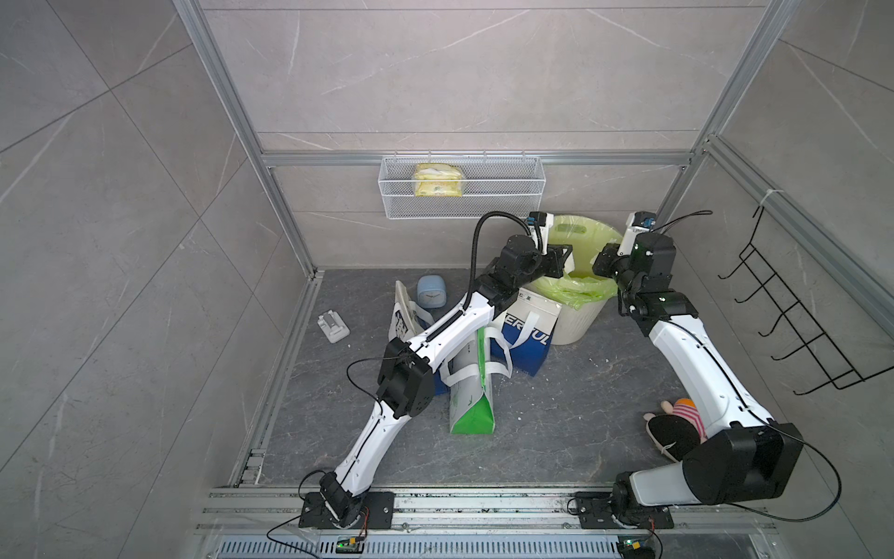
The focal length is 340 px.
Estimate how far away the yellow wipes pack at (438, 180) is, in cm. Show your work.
Real span ~ 12.1 cm
Endpoints: (415, 180), (461, 180)
Span in pixels = 461 - 415 = 46 px
Distance from the camera = focal length * real span / span in pixels = 340 * 12.1 / 46 = 89.4 cm
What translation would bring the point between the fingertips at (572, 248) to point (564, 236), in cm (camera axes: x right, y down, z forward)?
3.5, -5.5, 16.2
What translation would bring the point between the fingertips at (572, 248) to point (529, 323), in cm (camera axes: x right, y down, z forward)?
-9.6, 18.3, 2.3
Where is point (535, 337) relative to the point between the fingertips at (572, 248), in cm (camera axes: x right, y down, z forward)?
-7.7, 21.7, 4.2
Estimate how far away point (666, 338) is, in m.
0.528
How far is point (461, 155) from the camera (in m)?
0.909
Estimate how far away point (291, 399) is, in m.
0.922
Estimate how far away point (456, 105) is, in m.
0.841
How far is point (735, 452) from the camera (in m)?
0.399
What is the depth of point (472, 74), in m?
0.786
